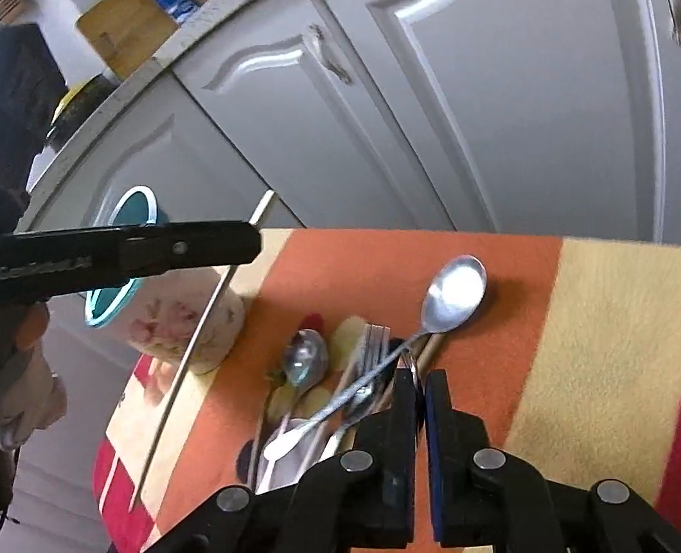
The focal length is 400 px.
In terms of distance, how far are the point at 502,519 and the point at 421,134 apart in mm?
581

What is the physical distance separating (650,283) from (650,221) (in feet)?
1.311

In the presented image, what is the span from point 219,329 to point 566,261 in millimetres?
279

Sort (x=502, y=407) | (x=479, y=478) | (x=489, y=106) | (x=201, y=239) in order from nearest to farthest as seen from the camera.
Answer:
1. (x=479, y=478)
2. (x=201, y=239)
3. (x=502, y=407)
4. (x=489, y=106)

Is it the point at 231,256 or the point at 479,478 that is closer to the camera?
the point at 479,478

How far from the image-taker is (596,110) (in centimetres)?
36.8

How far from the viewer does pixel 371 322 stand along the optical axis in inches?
10.83

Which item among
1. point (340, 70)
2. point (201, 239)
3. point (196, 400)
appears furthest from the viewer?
point (340, 70)

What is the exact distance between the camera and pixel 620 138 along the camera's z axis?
1.231 feet

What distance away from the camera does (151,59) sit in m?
0.663

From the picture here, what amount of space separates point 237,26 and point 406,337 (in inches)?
22.35

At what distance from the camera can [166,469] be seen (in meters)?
0.311

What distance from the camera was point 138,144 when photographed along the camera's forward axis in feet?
2.327

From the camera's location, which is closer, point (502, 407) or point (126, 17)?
point (502, 407)

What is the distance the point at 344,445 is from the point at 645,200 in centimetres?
50.9

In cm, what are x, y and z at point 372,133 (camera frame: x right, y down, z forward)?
(4.8, -23.4, 62.2)

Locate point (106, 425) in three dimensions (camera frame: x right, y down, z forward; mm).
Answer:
(-524, 312, 711)

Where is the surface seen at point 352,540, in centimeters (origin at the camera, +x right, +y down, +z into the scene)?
(0.0, 5.3, 6.7)

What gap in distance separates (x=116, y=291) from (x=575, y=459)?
15.21 inches

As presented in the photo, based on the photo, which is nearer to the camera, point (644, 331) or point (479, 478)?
point (479, 478)

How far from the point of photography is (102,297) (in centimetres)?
33.0

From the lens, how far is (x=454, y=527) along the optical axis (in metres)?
0.063

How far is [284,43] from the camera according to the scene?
53.1cm
